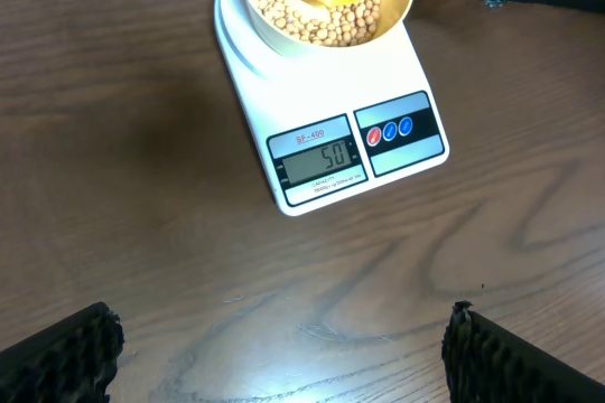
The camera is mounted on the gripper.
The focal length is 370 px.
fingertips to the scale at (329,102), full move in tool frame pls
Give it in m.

right: 0.033, up: 0.018, forward: 0.215

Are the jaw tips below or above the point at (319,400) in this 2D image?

above

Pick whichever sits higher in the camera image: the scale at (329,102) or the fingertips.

the scale at (329,102)

